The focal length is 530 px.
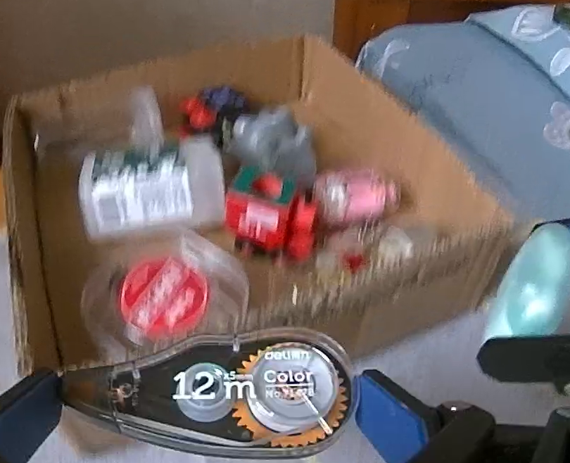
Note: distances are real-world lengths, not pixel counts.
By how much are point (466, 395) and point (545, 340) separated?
13.7 cm

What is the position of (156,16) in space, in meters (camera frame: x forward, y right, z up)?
(0.851, -0.216, 0.382)

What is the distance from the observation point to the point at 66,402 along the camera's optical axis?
0.435 ft

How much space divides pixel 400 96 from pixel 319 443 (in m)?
0.694

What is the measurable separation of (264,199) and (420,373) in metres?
0.131

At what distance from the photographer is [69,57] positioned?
835 mm

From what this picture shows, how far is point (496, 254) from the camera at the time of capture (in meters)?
0.271

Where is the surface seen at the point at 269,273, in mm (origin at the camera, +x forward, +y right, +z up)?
(301, -9, -24)

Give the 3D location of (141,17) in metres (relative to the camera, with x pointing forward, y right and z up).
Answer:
(0.843, -0.241, 0.378)

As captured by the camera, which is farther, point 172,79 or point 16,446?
point 172,79

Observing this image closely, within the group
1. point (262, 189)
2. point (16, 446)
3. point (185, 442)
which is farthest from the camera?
point (262, 189)

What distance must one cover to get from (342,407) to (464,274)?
0.151m

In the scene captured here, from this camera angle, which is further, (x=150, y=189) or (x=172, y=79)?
(x=172, y=79)

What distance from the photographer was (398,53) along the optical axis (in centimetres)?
76.4

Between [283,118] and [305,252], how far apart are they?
0.103m

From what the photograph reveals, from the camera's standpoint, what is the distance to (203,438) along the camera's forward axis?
0.133 metres

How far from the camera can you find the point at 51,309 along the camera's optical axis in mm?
275

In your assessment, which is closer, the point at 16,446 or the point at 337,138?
the point at 16,446

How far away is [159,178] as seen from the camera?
286mm

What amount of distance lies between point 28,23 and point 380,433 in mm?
873

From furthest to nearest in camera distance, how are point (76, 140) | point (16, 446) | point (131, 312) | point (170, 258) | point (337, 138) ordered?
point (337, 138) → point (76, 140) → point (170, 258) → point (131, 312) → point (16, 446)

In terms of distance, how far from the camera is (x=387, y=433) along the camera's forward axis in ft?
0.415

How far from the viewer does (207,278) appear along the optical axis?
255 millimetres
